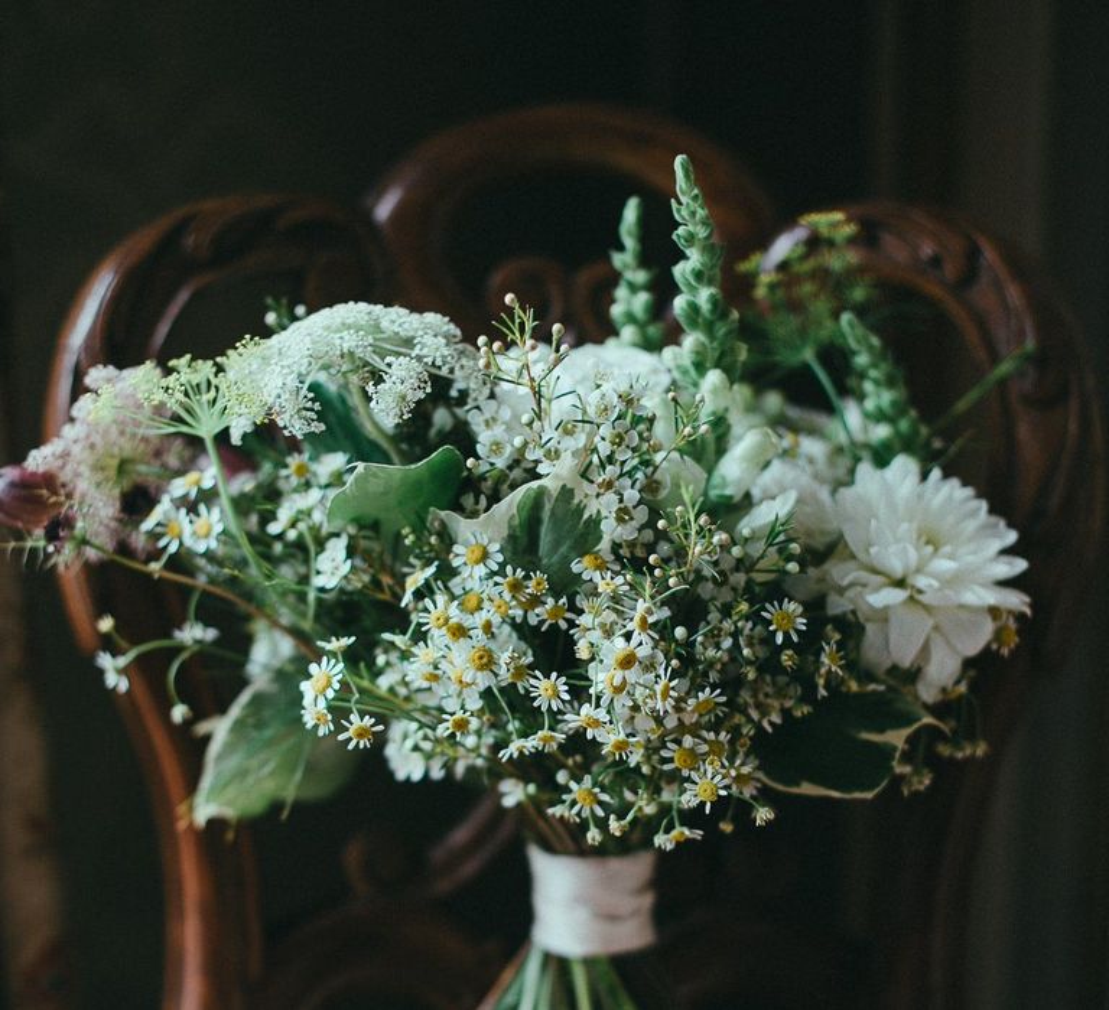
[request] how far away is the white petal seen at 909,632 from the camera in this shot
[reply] 0.643 metres
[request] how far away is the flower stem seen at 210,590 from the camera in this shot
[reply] 0.689 metres
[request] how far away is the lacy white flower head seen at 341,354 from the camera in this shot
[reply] 0.609 metres
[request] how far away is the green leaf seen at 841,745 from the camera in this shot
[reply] 0.646 metres
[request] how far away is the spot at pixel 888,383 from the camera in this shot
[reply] 0.724 metres
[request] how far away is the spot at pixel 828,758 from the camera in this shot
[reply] 0.644 metres
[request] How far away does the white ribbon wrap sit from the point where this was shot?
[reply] 0.710 metres
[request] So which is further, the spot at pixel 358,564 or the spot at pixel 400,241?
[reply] the spot at pixel 400,241
